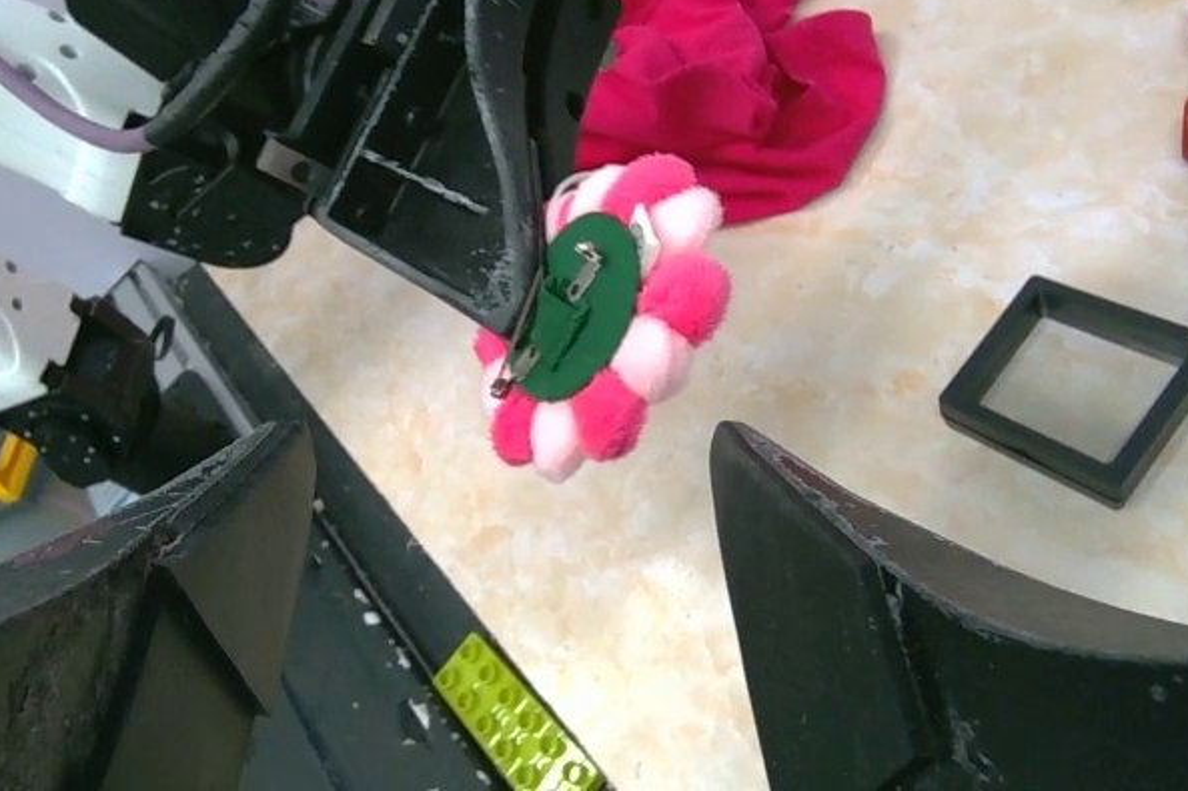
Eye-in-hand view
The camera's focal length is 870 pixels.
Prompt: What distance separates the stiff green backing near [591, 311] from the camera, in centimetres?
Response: The depth is 17.5 cm.

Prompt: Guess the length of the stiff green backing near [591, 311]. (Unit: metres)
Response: It's 0.040 m long.

